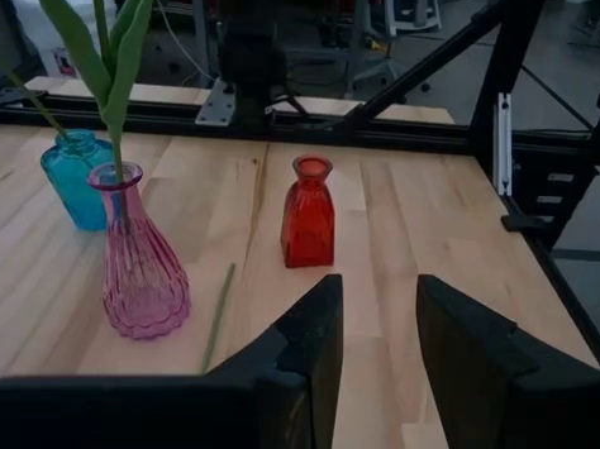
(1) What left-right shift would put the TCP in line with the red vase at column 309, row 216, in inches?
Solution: left: 1.9
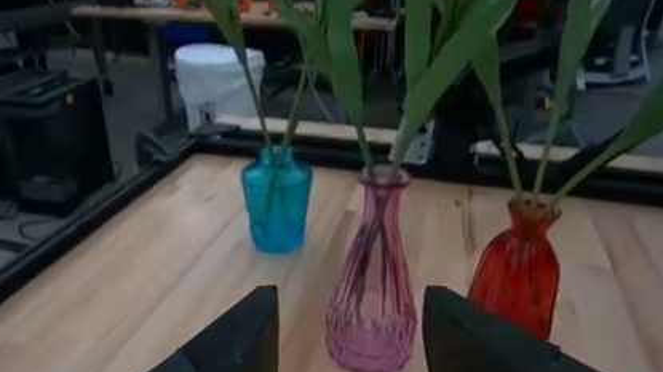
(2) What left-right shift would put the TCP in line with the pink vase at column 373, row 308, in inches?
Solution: right: 1.3
